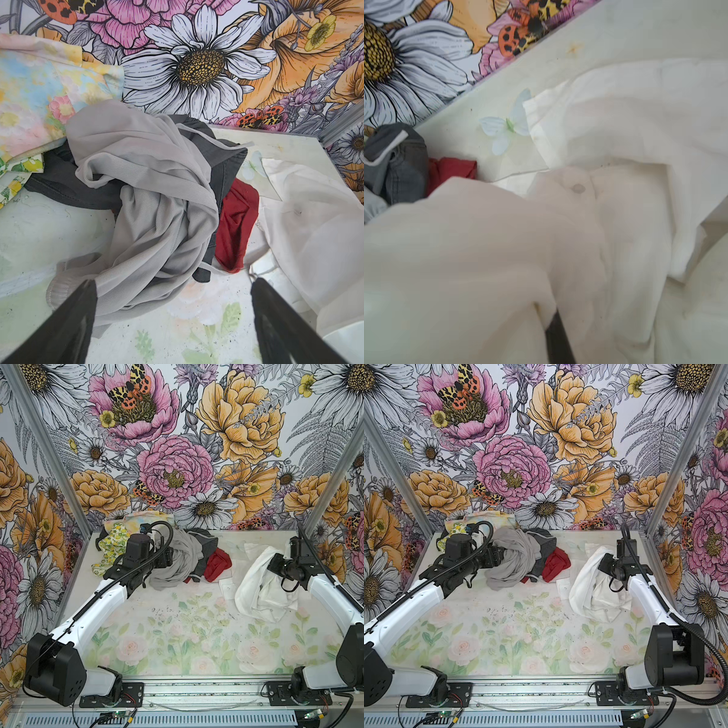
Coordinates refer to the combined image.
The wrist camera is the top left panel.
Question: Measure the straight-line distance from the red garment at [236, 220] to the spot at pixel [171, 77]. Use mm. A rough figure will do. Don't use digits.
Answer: three hundred twelve millimetres

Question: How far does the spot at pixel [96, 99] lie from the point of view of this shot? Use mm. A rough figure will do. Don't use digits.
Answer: three hundred sixty-six millimetres

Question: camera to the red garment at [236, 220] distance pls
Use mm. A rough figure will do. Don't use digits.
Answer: three hundred ninety-six millimetres

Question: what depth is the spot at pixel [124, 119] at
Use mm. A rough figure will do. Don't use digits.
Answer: two hundred sixty-five millimetres

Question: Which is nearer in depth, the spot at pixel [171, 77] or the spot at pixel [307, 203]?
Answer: the spot at pixel [171, 77]

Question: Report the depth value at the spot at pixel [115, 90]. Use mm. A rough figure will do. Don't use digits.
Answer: four hundred millimetres

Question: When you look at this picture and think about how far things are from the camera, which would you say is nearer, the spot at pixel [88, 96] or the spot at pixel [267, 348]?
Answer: the spot at pixel [267, 348]

